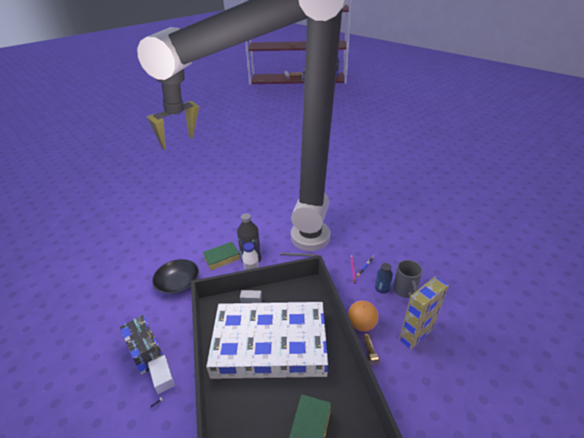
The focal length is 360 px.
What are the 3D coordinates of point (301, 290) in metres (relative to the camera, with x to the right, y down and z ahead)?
(0.028, 0.221, 1.120)

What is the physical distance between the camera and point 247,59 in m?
2.54

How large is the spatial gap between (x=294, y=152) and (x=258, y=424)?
1288 millimetres

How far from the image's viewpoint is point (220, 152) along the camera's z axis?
72.75 inches

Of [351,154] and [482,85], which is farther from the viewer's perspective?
[482,85]

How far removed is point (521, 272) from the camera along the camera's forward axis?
45.60 inches

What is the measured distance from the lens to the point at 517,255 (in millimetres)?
1217

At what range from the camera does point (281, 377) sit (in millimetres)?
904

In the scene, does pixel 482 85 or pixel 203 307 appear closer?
pixel 203 307

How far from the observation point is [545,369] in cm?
90.7

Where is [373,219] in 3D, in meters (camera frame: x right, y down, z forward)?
(0.311, 0.001, 1.390)

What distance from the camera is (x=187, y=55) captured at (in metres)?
0.95

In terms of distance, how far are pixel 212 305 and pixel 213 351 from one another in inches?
7.83

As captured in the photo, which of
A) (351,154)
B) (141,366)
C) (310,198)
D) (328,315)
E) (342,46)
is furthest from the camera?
(342,46)

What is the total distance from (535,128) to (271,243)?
163.5 centimetres

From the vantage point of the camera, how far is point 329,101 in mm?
965

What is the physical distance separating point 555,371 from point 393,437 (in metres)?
0.47

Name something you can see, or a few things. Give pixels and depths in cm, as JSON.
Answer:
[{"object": "mug", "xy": [405, 282], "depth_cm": 105.5}, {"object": "box", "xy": [423, 312], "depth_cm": 86.2}, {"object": "bolt", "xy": [371, 351], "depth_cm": 93.2}, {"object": "sponge", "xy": [221, 255], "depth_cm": 121.0}]
